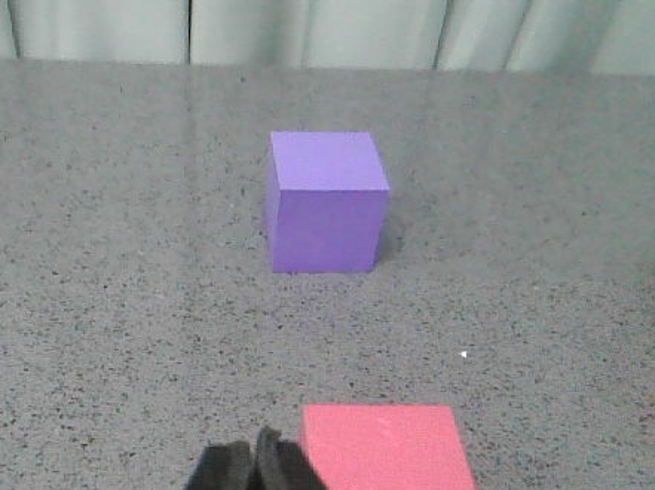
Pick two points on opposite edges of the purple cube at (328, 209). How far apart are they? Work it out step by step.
Actual size ≈ 8.1 cm
Edges: (328, 132), (328, 270)
Size in the image = 270 - 132 = 138 px
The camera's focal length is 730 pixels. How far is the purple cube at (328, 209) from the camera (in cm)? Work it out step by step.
Distance from the camera = focal length * actual size / size in the image = 730 * 8.1 / 138 = 42.8 cm
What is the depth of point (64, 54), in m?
0.618
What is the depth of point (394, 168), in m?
0.521
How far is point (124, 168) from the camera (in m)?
0.504
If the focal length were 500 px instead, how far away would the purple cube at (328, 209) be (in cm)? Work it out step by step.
Distance from the camera = focal length * actual size / size in the image = 500 * 8.1 / 138 = 29.3 cm
